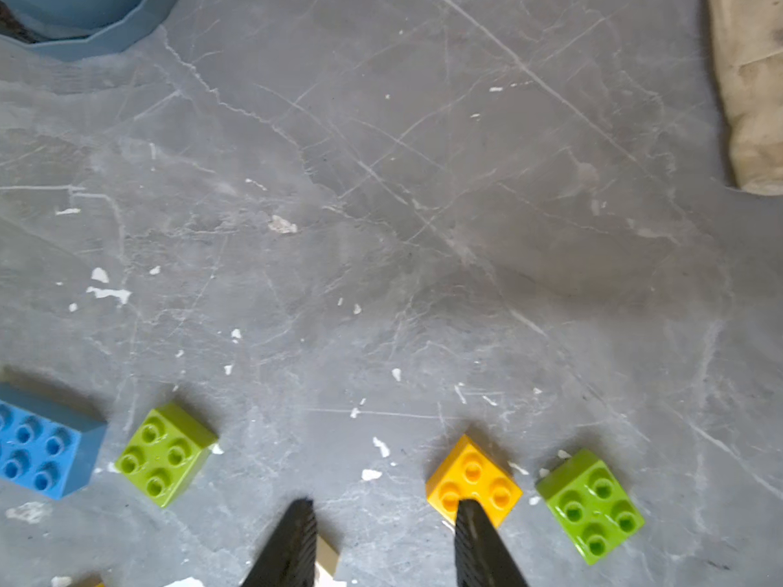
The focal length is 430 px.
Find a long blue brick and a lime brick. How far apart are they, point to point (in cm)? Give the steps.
Long blue brick: at (19, 435), depth ≈ 20.9 cm
Lime brick: at (584, 494), depth ≈ 19.9 cm
Offset across the image ≈ 26.8 cm
Depth offset = 20.9 - 19.9 = 1.0 cm
Straight-line distance = √(offset across the image² + depth offset²) = √(26.8² + 1.0²) = 26.8 cm
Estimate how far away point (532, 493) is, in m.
0.220
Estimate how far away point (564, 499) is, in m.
0.199
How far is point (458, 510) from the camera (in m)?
0.092
